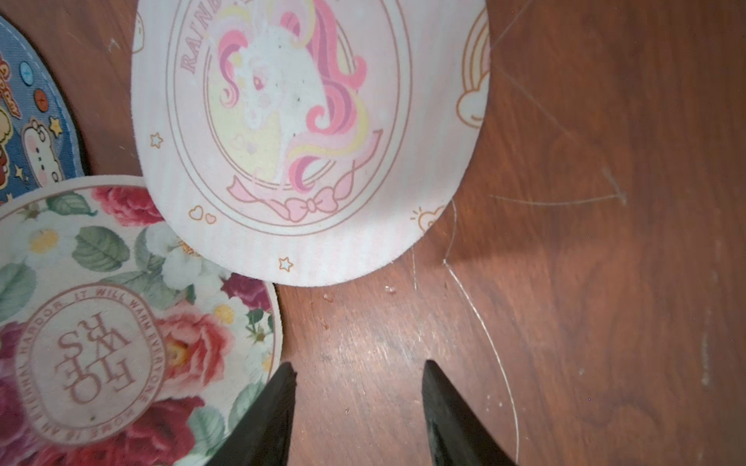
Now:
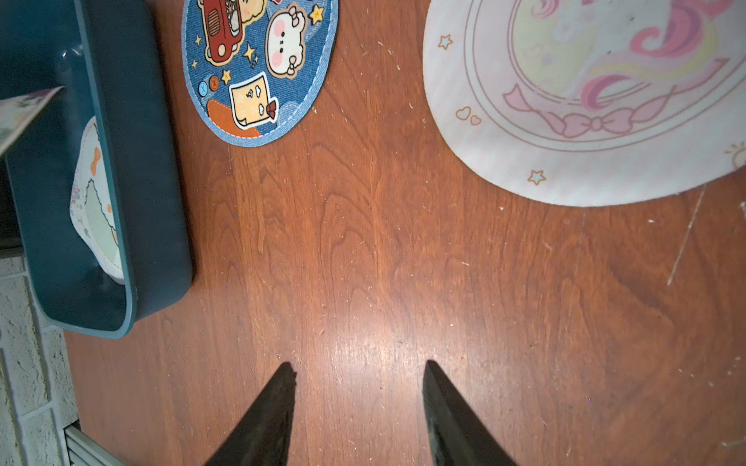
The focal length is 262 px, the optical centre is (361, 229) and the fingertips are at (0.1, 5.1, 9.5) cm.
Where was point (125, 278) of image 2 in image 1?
out of view
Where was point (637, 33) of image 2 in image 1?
[308, 113]
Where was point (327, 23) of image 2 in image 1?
[68, 134]
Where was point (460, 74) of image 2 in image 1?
[181, 172]
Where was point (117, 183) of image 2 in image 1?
out of view
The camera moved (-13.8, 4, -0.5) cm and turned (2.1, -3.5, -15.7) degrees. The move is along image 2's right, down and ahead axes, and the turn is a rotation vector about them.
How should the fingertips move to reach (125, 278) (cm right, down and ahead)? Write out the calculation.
In image 1: out of view, so can't triangulate
Estimated depth ≈ 23.0 cm
Right of the camera ≈ -20.7 cm
Down from the camera ≈ 4.1 cm
From the fingertips = (right, down, depth) - fingertips = (-20.7, 4.1, 23.0) - (0.1, 5.1, 9.5) = (-20.8, -1.0, 13.5) cm
Between the fingers? no
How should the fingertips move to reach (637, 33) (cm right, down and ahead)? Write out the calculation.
In image 1: (308, 113)
Lens distortion: small
Without the rotation = (308, 113) rotated by (-2.1, 3.5, 15.7) degrees = (356, 117)
Shift in x = 356 - 637 = -281 px
Pixels from centre = 356 - 361 = -5 px
Depth = (focal length * move right - pixels from centre * move ahead) / shift = (262 * (-13.8) - (-5) * (-0.5)) / (-281) = (-3615.6 - 2.5) / (-281) = -3618.1 / (-281) = 12.9 cm
Right of the camera ≈ 13.7 cm
Down from the camera ≈ -9.0 cm
From the fingertips = (right, down, depth) - fingertips = (13.7, -9.0, 12.9) - (0.1, 5.1, 9.5) = (13.6, -14.1, 3.4) cm
Between the fingers? no
